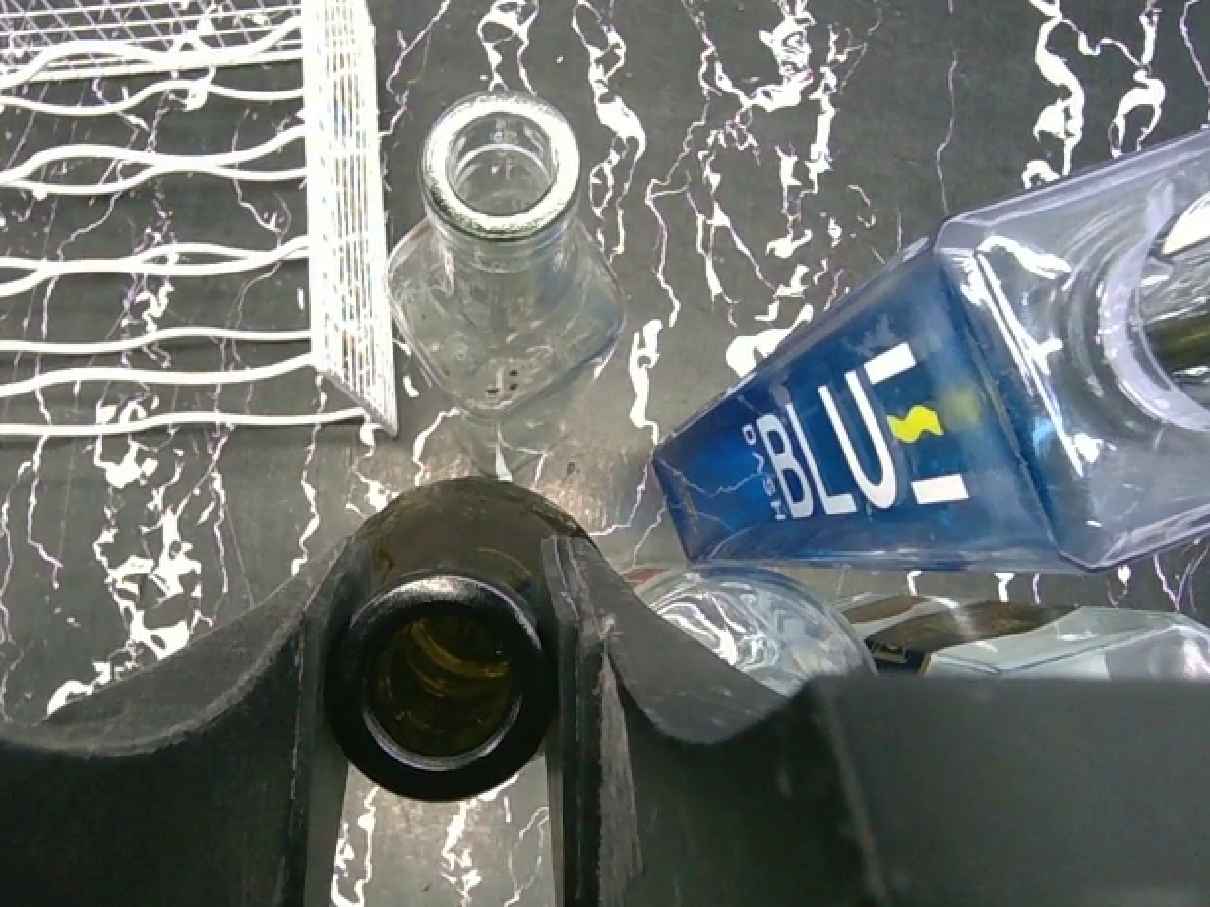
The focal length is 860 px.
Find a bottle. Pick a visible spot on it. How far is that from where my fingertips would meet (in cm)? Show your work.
Where the fingertips would meet: pixel (458, 556), depth ≈ 14.9 cm
Bottle: pixel (1049, 406), depth ≈ 12.8 cm
Forward = object depth - fingertip depth = 12.8 - 14.9 = -2.1 cm
Right of the fingertips ≈ 9.0 cm
Down from the fingertips ≈ -2.5 cm
Straight-line distance = √(forward² + right² + down²) = √((-2.1)² + 9.0² + (-2.5)²) = 9.6 cm
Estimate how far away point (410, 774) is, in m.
0.111
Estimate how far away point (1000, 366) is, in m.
0.132
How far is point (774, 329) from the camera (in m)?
0.410
